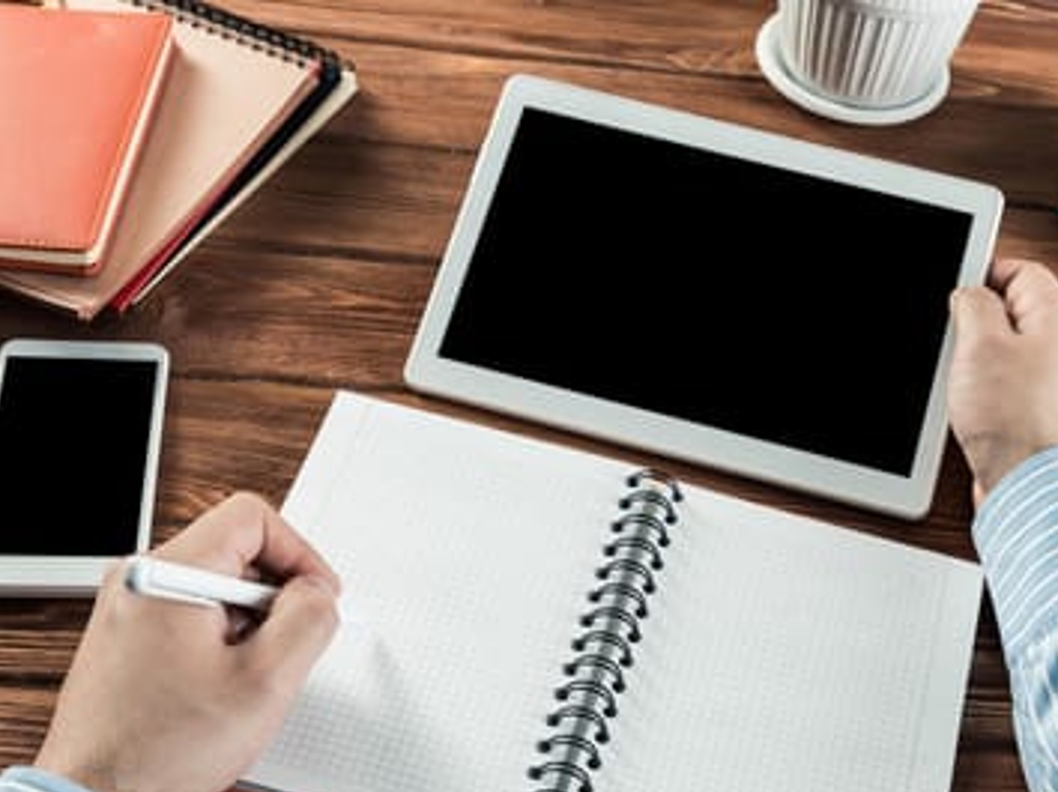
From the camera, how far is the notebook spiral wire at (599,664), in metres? 0.942
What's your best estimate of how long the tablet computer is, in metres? 0.239
